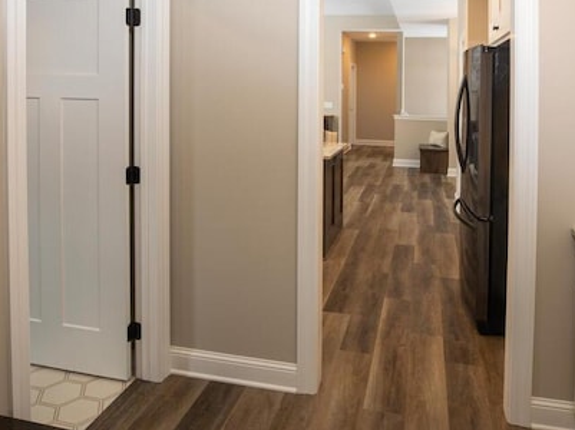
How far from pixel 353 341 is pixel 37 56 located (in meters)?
2.25

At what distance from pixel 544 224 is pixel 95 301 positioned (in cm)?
208

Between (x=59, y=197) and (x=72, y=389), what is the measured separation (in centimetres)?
92

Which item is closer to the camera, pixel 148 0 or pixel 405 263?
pixel 148 0

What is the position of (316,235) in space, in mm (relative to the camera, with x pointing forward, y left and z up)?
(2678, -132, -95)

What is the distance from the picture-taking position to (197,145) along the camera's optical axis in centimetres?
277

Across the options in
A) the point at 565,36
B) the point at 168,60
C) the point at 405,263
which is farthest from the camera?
the point at 405,263

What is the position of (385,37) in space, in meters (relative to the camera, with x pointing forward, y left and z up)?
(13.59, -2.30, 4.17)

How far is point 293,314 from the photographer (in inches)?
108

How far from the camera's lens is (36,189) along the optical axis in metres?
2.85

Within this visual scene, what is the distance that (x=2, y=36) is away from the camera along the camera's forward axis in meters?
1.66

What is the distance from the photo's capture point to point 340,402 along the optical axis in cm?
271

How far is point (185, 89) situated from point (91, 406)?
1.51 meters

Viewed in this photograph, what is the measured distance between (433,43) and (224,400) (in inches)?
406

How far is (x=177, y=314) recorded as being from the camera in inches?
115

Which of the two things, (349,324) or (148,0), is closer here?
(148,0)

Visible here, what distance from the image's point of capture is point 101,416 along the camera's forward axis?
8.41 feet

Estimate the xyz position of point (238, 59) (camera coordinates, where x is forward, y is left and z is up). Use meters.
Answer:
(2.67, 0.22, 0.72)

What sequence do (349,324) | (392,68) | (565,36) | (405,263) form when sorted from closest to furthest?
(565,36) → (349,324) → (405,263) → (392,68)

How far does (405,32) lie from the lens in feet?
36.8

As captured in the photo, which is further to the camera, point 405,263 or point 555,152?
point 405,263

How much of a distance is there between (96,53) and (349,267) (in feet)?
9.33

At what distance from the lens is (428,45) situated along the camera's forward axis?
1152 centimetres
